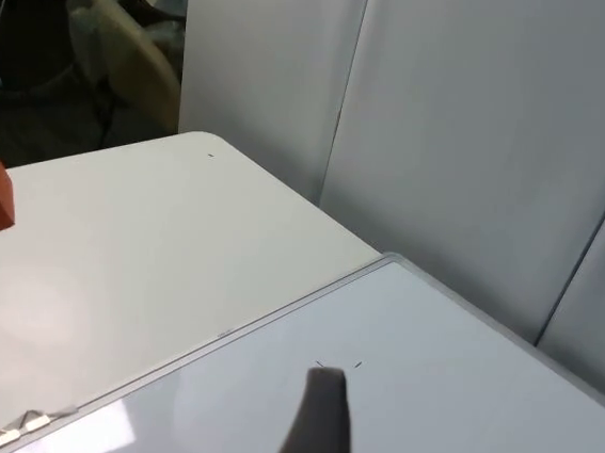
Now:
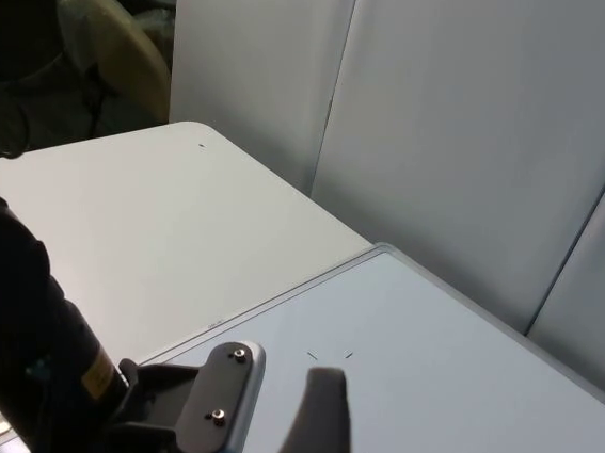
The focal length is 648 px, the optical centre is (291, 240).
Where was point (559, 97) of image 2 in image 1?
[568, 107]
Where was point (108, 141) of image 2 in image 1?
[118, 150]
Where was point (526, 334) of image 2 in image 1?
[536, 344]
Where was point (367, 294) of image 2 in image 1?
[375, 304]
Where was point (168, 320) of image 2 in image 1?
[176, 328]
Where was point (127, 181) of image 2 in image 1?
[137, 191]
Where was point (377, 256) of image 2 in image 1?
[385, 265]
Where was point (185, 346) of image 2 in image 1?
[191, 357]
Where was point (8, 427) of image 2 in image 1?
[18, 435]
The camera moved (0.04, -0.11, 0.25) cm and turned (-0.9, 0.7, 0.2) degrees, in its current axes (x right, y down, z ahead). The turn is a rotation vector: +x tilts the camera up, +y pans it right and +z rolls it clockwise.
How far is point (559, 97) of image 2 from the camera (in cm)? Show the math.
In image 1: (568, 107)
Lens distortion: small
With the camera's turn undone = (568, 107) rotated by (0.9, -0.7, -0.2) degrees = (559, 96)
Shift in y = 96 - 97 = -1 px, too small to triangulate
Depth by eye ~ 69.7 cm
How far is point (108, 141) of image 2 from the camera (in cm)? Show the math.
In image 1: (118, 150)
Lens distortion: small
With the camera's turn undone = (118, 150) rotated by (0.9, -0.7, -0.2) degrees = (109, 140)
Shift in x = 109 - 108 = 1 px, too small to triangulate
Depth by eye ~ 99.7 cm
